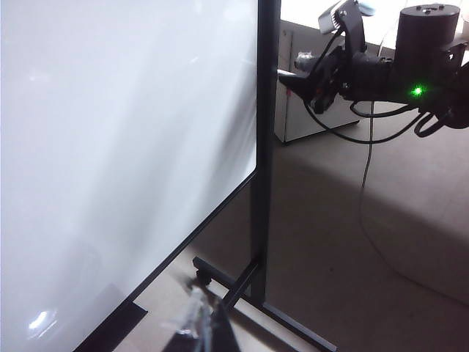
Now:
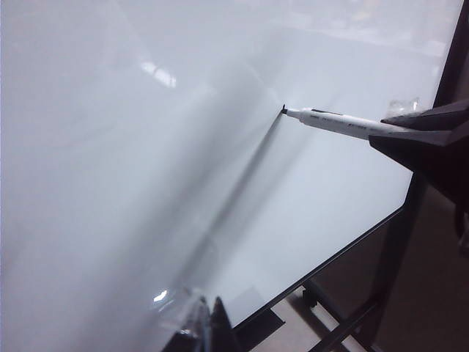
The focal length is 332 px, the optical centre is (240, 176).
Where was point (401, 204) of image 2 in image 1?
[254, 168]
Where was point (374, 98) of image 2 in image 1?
[188, 63]
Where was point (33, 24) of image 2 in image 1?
out of view
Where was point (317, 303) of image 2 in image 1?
[212, 280]
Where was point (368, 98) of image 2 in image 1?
[180, 63]
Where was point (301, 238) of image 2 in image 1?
[148, 221]
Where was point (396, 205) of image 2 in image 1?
[249, 170]
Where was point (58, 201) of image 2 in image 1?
out of view
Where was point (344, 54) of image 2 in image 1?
[133, 14]
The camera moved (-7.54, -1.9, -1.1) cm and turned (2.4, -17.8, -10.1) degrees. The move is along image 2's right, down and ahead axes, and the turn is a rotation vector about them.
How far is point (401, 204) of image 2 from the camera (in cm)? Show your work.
Same point in image 1: (254, 168)
Lens distortion: small
Without the rotation = (254, 168) rotated by (-2.4, 17.8, 10.1) degrees = (362, 194)
Disparity in x = 362 - 401 = -39 px
Pixels from centre = 362 - 240 = 122 px
Depth = (focal length * move right - pixels from centre * move ahead) / disparity = (332 * (-7.54) - 122 * (-1.1)) / (-39) = (-2503.28 - (-134.2)) / (-39) = -2369.08 / (-39) = 60.7 cm
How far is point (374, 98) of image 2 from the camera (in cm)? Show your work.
Same point in image 1: (188, 63)
Lens distortion: small
Without the rotation = (188, 63) rotated by (-2.4, 17.8, 10.1) degrees = (311, 79)
Disparity in x = 311 - 374 = -63 px
Pixels from centre = 311 - 240 = 71 px
Depth = (focal length * move right - pixels from centre * move ahead) / disparity = (332 * (-7.54) - 71 * (-1.1)) / (-63) = (-2503.28 - (-78.1)) / (-63) = -2425.18 / (-63) = 38.5 cm
